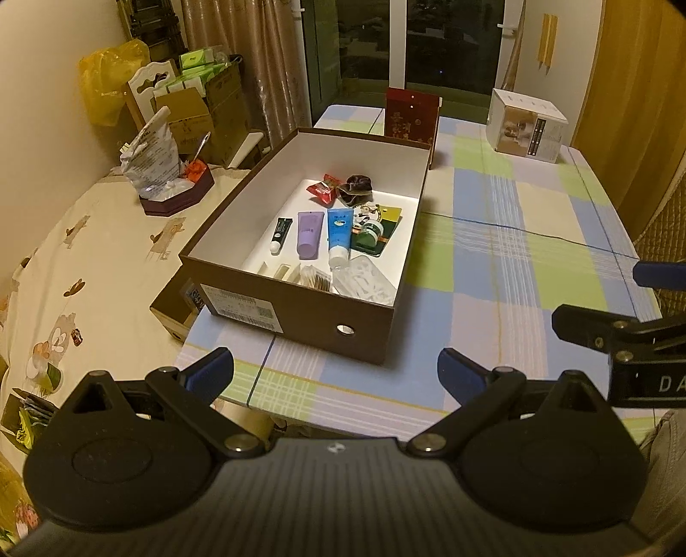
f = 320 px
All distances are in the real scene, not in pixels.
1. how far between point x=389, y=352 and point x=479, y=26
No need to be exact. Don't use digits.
One hundred six inches.
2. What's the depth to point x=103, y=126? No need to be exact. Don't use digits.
Forty-seven inches.
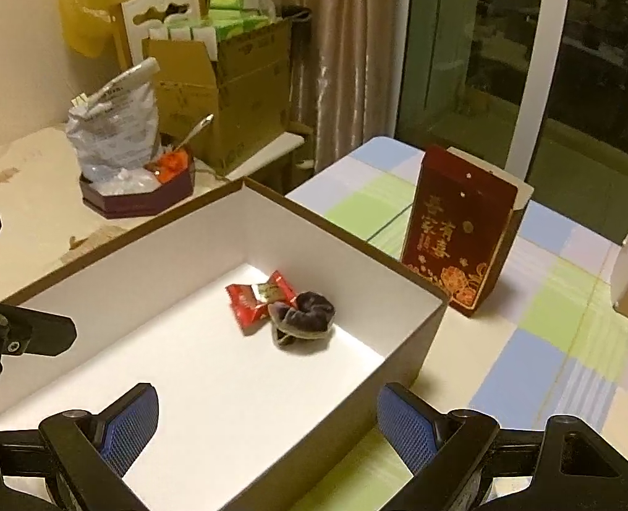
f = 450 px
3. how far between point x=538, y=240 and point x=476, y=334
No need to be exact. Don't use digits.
Nine inches.
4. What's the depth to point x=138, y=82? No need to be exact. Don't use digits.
Forty-two inches.
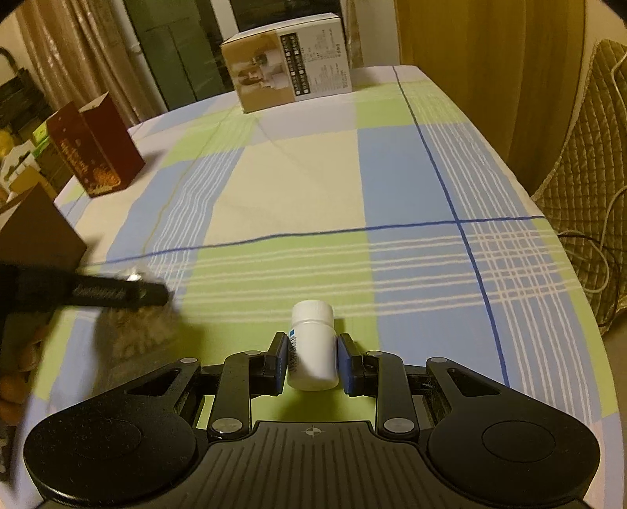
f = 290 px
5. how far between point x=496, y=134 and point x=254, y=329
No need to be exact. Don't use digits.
Twenty-nine inches.
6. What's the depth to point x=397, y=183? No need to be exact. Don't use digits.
Ten inches.
